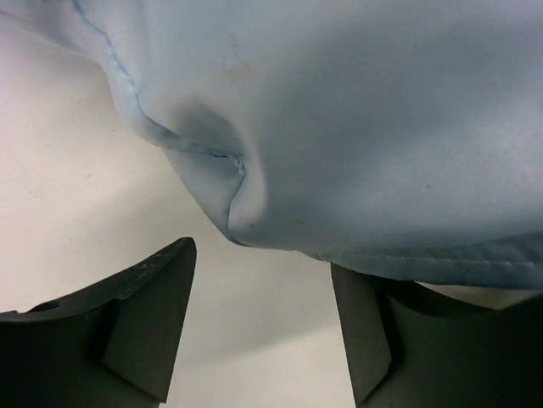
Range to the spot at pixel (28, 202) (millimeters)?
Close to 223 millimeters.
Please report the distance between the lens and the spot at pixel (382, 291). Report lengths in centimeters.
Estimated at 8.4 centimeters.
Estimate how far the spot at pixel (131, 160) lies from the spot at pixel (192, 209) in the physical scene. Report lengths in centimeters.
Straight line: 5.0 centimeters.
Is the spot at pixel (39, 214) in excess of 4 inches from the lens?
Yes.
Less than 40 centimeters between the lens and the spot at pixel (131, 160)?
Yes.
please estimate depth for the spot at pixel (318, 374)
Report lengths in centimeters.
Approximately 21.5 centimeters.
